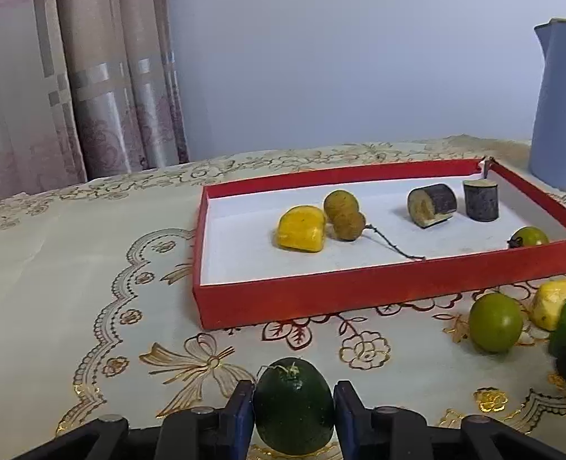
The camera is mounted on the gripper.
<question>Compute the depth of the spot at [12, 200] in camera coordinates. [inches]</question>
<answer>23.7 in.</answer>
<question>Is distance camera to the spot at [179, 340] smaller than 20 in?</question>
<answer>Yes.</answer>
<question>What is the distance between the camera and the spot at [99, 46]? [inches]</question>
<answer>30.9 in.</answer>
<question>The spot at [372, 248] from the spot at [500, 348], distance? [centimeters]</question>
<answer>14.7 cm.</answer>
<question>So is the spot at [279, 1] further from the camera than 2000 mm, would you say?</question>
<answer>No.</answer>
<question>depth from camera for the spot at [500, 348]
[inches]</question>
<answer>8.3 in.</answer>
